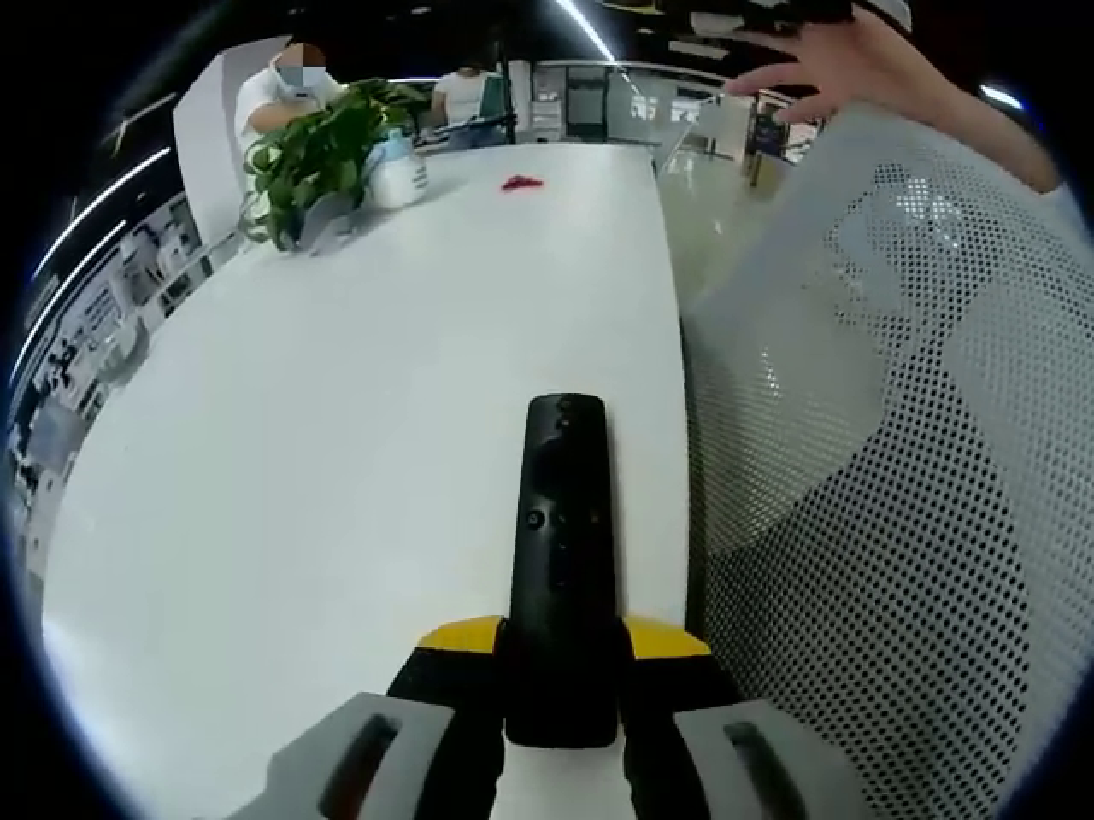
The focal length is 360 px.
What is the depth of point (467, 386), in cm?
20.2
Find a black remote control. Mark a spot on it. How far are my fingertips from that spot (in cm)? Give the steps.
Where the fingertips would meet: at (558, 575), depth ≈ 12.4 cm
Black remote control: at (564, 639), depth ≈ 9.9 cm
Ahead = object depth - fingertip depth = 9.9 - 12.4 = -2.5 cm
Right of the fingertips ≈ 0.2 cm
Down from the fingertips ≈ 1.2 cm
Total distance = √(ahead² + right² + down²) = √((-2.5)² + 0.2² + 1.2²) = 2.8 cm
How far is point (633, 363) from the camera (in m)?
0.211
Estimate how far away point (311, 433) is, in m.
0.184
